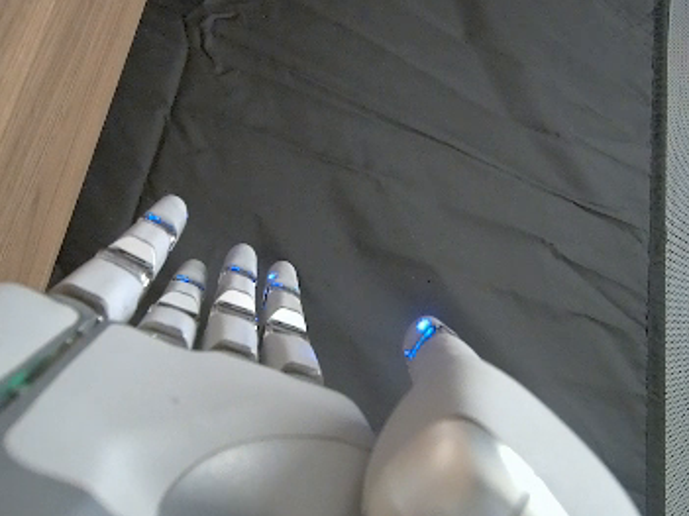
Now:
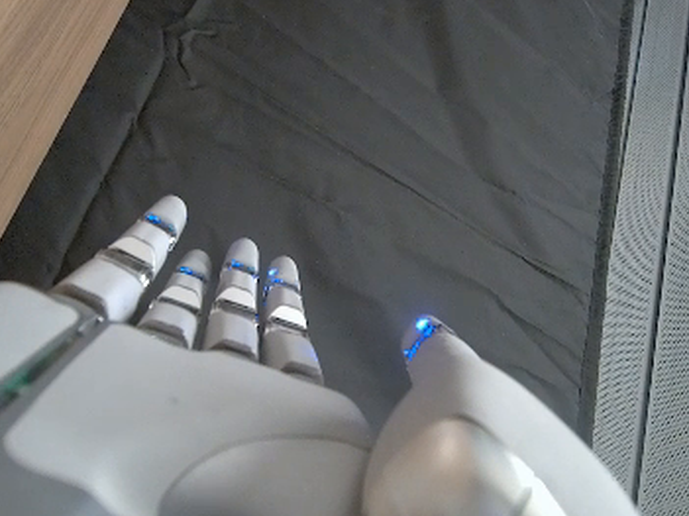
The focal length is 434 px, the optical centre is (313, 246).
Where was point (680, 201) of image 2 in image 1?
out of view
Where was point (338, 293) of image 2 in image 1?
[388, 262]
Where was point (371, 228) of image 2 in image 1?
[414, 192]
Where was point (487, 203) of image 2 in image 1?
[530, 149]
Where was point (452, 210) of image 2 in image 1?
[494, 163]
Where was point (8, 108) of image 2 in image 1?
[54, 121]
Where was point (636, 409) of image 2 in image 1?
out of view
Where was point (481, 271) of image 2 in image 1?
[531, 221]
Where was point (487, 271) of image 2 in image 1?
[538, 221]
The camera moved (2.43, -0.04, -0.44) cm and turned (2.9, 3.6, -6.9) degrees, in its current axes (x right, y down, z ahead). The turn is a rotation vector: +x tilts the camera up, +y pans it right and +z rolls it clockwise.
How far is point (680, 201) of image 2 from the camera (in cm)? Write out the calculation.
Same point in image 1: out of view, so can't triangulate
Estimated depth ≈ 144.9 cm
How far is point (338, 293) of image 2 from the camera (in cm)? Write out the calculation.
Same point in image 1: (388, 262)
Lens distortion: small
Without the rotation = (388, 262) rotated by (-2.9, -3.6, 6.9) degrees = (357, 291)
Parallax in x = 357 - 338 = 19 px
Pixels from centre = 357 - 313 = 44 px
Depth = (focal length × move right - pixels from centre × move ahead) / parallax = (434 × 2.43 - 44 × (-0.44)) / 19 = (1054.62 - (-19.36)) / 19 = 1073.98 / 19 = 56.5 cm
